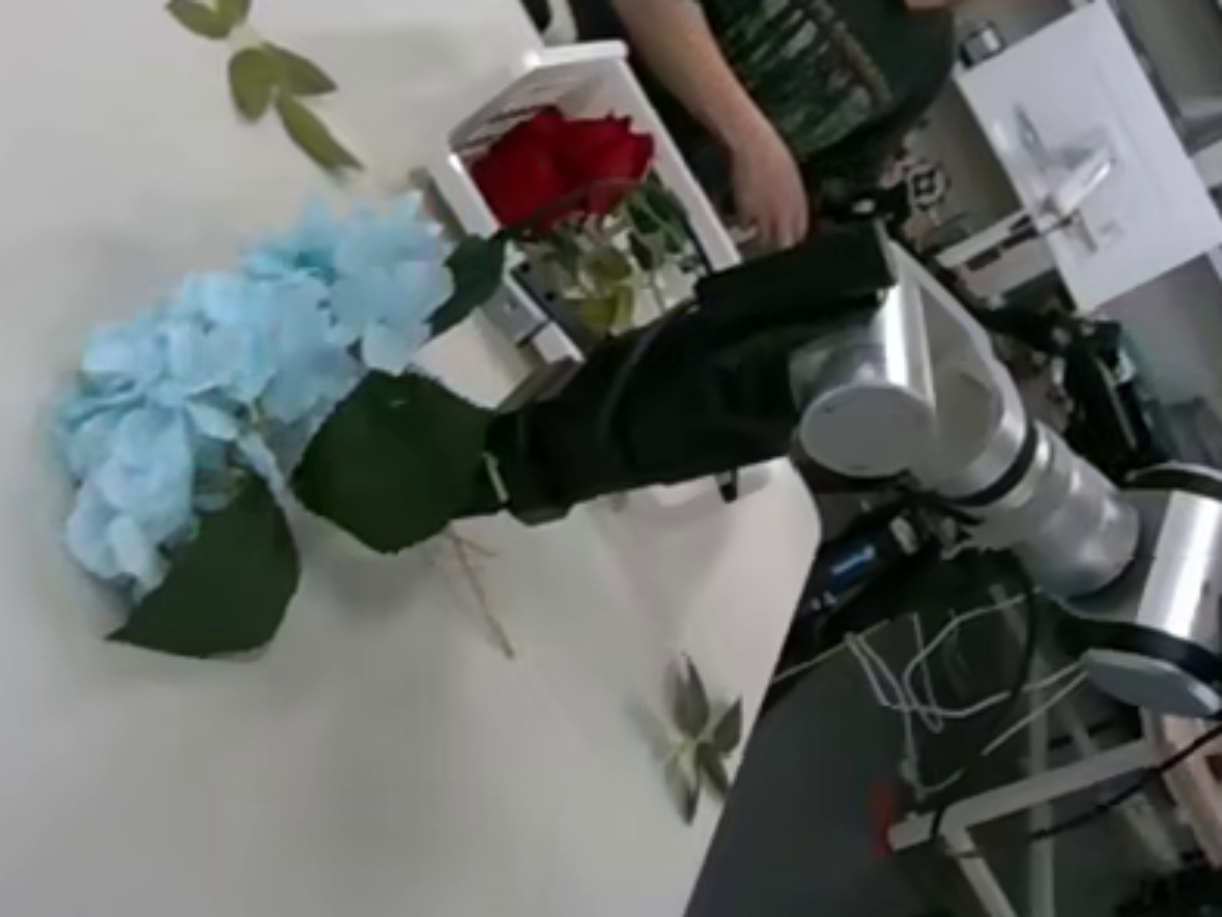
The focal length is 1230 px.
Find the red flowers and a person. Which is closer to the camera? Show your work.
Red flowers: pixel (570, 163), depth ≈ 94.4 cm
Person: pixel (834, 1), depth ≈ 150.0 cm
Compare the depths: 94.4 < 150.0
Closer: red flowers
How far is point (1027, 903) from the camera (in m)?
3.242
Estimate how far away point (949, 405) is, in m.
0.614
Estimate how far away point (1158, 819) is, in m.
4.597
